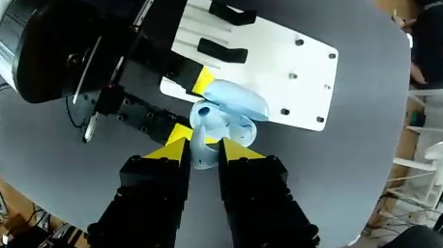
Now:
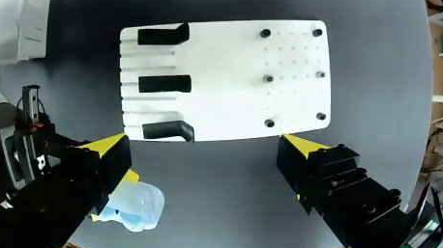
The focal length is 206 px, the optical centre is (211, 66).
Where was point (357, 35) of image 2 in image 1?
[357, 69]
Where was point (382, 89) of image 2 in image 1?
[365, 117]
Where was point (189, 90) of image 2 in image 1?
[243, 61]
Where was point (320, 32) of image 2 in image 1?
[334, 56]
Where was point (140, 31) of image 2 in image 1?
[214, 2]
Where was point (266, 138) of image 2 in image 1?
[277, 124]
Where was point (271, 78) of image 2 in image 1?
[295, 76]
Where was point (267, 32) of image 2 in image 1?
[301, 42]
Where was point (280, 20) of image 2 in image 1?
[311, 38]
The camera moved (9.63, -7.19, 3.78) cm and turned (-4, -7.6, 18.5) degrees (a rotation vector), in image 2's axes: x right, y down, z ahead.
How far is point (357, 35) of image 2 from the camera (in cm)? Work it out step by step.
Same point in image 1: (357, 69)
Lens distortion: too large to triangulate
Estimated depth ≈ 27.2 cm
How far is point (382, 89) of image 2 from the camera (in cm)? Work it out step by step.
Same point in image 1: (365, 117)
Lens distortion: too large to triangulate
Estimated depth ≈ 26.9 cm
